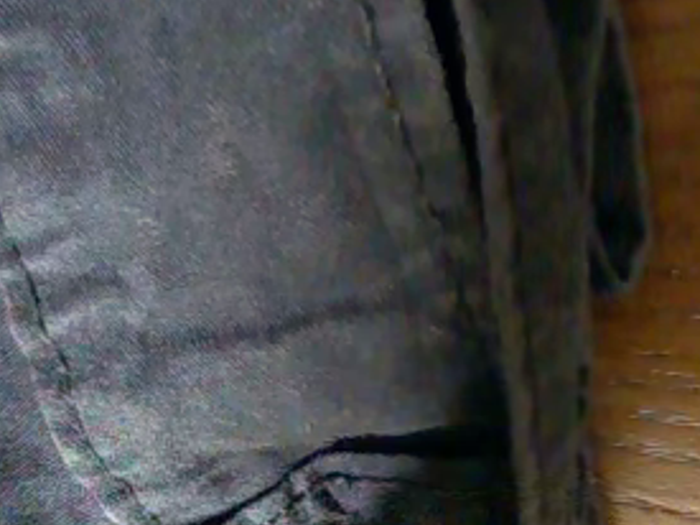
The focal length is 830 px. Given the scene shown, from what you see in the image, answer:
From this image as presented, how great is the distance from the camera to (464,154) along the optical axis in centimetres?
7.4

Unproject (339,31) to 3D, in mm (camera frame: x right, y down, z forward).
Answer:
(-1, -20, 74)

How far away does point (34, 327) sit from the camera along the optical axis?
0.107m

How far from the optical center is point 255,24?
82 mm

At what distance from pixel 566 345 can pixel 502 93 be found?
0.024 metres

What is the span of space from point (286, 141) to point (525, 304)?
2.9cm

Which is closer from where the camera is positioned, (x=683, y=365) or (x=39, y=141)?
(x=683, y=365)

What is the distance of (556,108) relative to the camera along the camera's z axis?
2.71 inches

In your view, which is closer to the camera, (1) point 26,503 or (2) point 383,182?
(2) point 383,182

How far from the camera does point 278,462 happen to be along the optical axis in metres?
0.097

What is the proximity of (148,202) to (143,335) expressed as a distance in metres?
0.016

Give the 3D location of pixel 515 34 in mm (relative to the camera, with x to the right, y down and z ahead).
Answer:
(13, -18, 66)

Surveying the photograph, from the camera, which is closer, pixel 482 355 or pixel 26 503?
pixel 482 355

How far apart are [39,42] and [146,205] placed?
0.069ft

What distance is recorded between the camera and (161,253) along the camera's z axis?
94 millimetres

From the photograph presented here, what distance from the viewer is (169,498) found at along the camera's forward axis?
10.6cm

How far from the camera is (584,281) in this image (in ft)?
0.243

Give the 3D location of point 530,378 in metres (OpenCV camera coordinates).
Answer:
(0.017, 0.011, 0.077)

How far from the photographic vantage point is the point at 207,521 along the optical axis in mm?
104

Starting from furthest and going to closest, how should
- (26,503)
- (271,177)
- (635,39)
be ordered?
(26,503), (271,177), (635,39)

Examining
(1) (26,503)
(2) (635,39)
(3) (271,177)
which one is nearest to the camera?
(2) (635,39)
